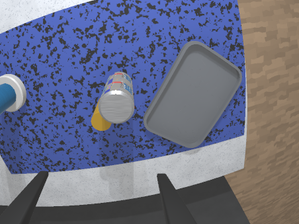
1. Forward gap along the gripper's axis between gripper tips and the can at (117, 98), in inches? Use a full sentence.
To be level with the can at (117, 98), the gripper must still advance 5.4 inches.
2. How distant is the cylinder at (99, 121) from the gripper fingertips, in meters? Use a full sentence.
The distance from the fingertips to the cylinder at (99, 121) is 0.188 meters.
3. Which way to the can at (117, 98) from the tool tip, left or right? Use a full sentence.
In the photo, the can at (117, 98) is found to the right of the gripper.
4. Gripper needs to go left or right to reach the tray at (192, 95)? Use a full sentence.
Horizontally, the tray at (192, 95) is offset from the gripper to the right.
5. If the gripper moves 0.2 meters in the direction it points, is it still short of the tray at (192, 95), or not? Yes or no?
Yes.
